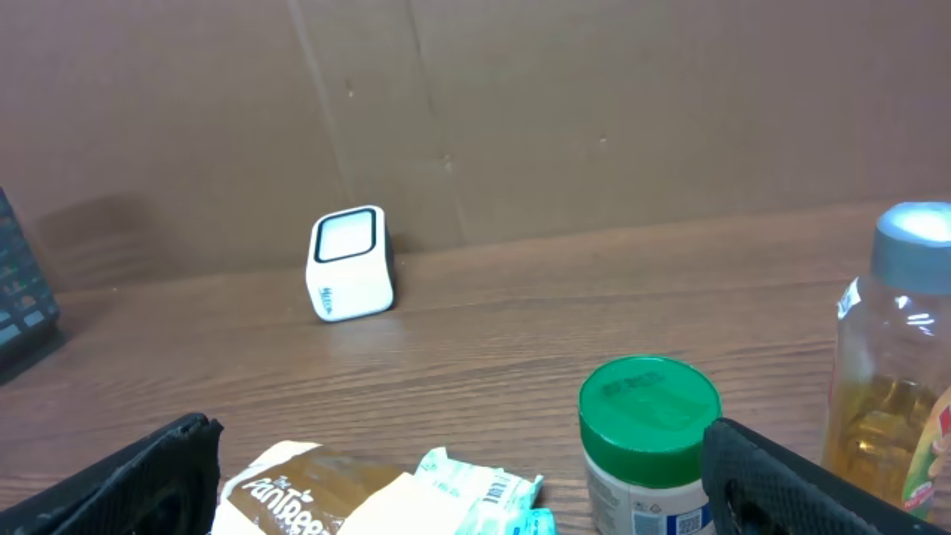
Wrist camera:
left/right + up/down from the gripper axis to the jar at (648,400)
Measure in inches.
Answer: right by 3.3 in and down by 3.2 in
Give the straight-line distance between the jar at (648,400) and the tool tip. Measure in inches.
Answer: approximately 6.3 in
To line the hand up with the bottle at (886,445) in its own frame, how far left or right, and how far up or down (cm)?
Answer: right by 17.4 cm and down by 8.1 cm
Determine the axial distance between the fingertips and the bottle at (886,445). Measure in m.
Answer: approximately 0.081 m
